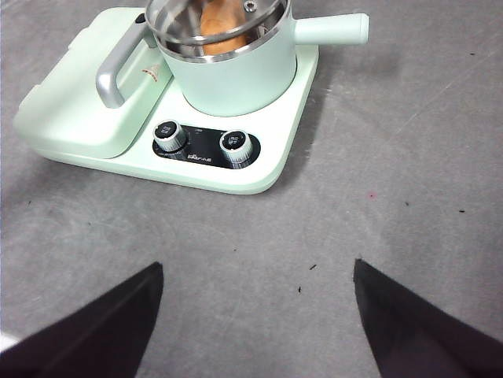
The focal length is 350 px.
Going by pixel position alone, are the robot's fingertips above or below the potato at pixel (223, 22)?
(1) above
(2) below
(2) below
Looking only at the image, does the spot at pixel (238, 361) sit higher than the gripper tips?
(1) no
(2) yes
(1) no
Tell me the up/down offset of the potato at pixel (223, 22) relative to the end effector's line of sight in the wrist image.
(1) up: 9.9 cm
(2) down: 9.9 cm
(1) up: 9.9 cm
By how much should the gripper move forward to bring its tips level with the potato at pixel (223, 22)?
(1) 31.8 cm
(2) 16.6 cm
(1) 31.8 cm
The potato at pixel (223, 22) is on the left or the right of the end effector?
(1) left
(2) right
(1) left
